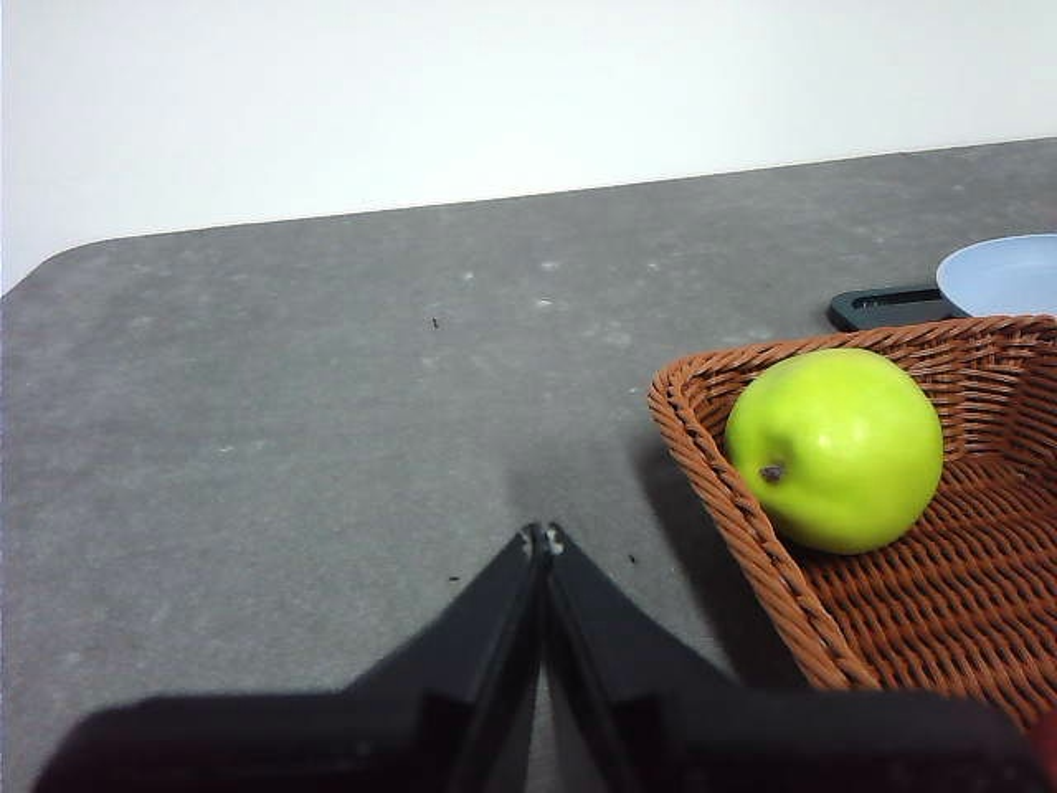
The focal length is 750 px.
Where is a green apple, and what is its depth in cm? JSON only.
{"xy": [834, 433], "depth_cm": 24.7}
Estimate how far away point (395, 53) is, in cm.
68.1
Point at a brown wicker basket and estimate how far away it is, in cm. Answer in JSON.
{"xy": [948, 610], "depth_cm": 25.9}
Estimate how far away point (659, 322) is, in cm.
49.7
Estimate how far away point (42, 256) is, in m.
0.720
